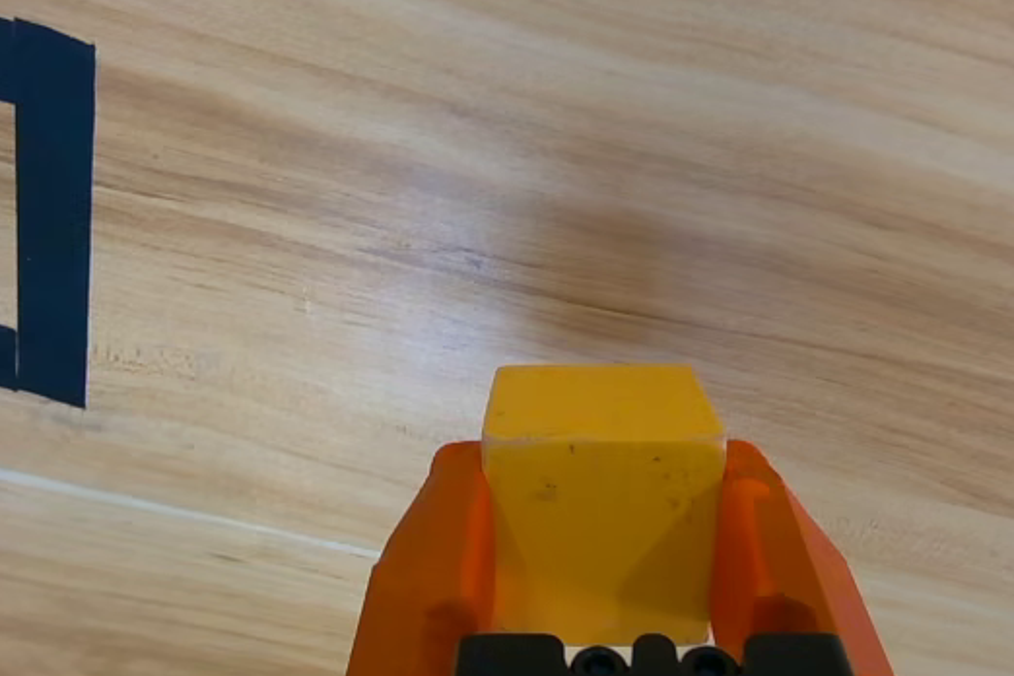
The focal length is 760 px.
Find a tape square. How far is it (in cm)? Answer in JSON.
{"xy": [33, 216], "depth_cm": 20.7}
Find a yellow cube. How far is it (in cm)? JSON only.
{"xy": [601, 498], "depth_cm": 12.9}
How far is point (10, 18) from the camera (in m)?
0.189
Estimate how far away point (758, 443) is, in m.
0.235
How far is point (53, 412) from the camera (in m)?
0.230
